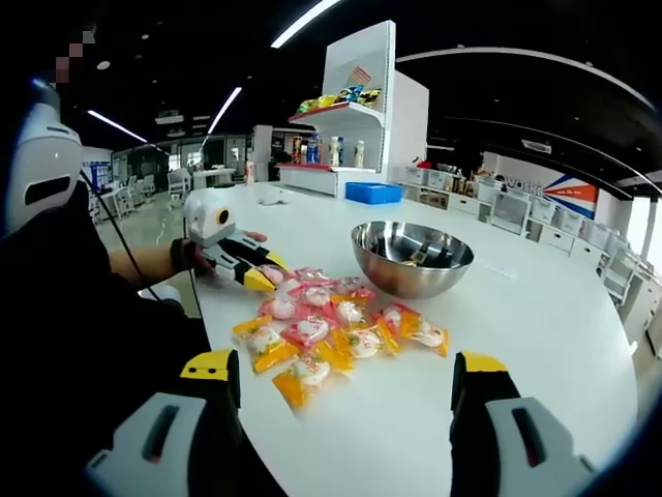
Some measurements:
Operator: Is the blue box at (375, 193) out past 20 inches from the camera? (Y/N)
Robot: Y
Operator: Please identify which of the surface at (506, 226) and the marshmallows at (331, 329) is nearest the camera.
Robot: the marshmallows at (331, 329)
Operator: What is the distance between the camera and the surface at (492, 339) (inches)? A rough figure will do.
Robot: about 9 inches
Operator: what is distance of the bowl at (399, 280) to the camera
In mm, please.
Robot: about 267 millimetres
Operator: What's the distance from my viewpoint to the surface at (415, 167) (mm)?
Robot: about 2763 millimetres
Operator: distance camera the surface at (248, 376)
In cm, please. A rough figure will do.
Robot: about 18 centimetres
